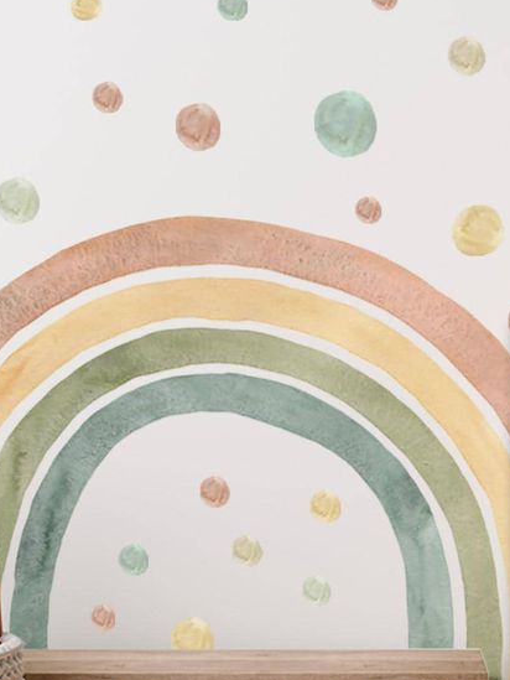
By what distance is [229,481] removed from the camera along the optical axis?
2646mm

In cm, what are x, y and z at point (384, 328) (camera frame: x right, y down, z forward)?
(23, -2, 265)

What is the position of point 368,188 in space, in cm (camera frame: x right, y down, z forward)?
(20, -27, 265)

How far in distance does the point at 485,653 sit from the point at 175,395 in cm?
70

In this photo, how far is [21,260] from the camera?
8.73 ft

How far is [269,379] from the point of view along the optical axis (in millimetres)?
2654

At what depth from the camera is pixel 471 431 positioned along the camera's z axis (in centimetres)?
265

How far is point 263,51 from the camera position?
267 cm

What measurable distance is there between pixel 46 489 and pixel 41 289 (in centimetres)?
36

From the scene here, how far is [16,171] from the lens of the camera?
2.67m

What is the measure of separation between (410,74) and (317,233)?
1.06ft

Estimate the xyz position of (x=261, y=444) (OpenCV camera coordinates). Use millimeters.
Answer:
(12, 183, 2649)

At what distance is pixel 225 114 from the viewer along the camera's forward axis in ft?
8.74

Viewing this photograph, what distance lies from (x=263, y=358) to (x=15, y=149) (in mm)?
579

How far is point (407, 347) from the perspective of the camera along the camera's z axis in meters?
2.65

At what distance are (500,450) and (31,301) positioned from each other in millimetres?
864

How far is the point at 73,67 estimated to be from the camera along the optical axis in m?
2.67

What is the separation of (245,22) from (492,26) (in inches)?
17.1
